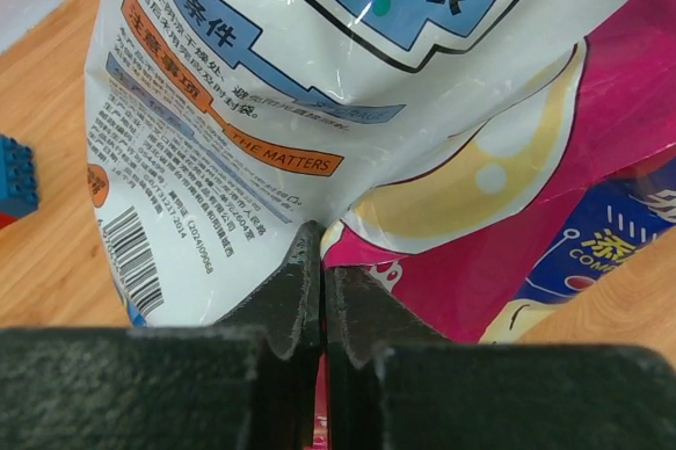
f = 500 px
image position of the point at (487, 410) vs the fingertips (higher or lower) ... lower
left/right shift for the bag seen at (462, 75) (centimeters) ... right by 2.8
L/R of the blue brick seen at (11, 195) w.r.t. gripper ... left
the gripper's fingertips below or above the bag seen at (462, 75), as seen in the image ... below
